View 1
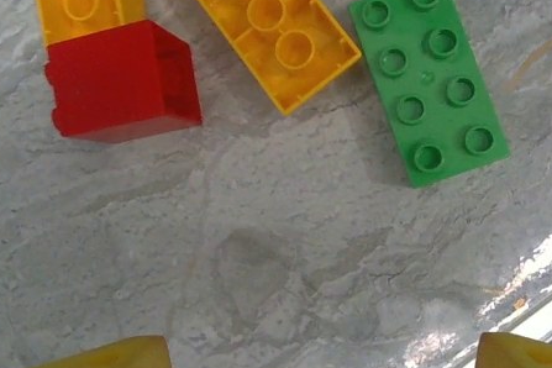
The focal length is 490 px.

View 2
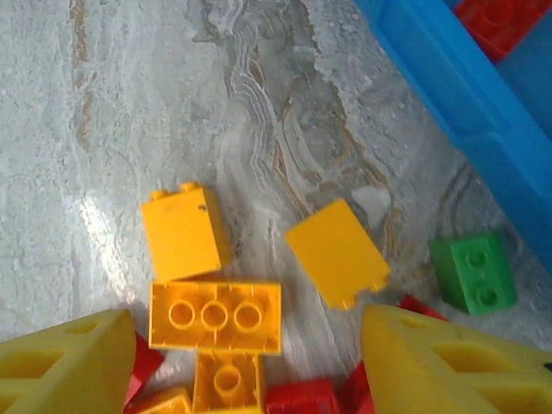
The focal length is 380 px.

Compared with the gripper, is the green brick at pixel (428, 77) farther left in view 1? No
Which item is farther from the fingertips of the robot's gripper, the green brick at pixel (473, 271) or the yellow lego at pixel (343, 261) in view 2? The green brick
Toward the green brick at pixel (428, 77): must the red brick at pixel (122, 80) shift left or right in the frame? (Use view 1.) Right
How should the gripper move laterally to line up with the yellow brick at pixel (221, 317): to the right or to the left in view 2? Left
